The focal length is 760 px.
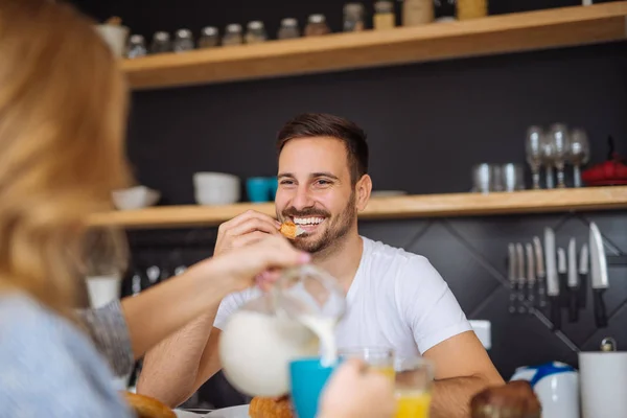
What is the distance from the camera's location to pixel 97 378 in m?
0.71

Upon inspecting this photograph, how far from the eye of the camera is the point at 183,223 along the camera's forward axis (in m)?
3.00

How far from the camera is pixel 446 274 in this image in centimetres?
285

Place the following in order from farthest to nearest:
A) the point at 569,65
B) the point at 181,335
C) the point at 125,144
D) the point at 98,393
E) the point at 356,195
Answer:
the point at 125,144 > the point at 569,65 > the point at 356,195 > the point at 181,335 > the point at 98,393

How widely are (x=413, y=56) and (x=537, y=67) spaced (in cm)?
46

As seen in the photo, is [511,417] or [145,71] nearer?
[511,417]

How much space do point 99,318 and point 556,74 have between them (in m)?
2.21

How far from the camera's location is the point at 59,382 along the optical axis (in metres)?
0.67

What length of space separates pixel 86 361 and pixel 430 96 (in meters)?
2.38

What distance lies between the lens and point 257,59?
2.86 metres

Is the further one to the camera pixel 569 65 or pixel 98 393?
pixel 569 65

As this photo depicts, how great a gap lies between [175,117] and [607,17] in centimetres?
178

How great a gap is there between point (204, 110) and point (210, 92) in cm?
8

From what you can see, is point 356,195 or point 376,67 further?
point 376,67

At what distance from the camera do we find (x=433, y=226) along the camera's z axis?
2.88 m

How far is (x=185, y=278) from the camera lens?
110 cm

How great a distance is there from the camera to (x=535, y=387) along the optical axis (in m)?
2.31

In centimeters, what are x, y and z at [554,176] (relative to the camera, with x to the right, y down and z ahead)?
(88, -12, 277)

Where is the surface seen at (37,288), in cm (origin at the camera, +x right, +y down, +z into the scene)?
(-26, 8, 72)

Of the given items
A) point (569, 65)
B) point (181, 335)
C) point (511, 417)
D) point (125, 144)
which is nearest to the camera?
point (511, 417)

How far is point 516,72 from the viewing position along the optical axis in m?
2.83

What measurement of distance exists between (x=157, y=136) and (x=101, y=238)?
1955 mm

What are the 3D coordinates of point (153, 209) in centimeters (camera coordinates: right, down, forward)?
(-62, 0, 291)
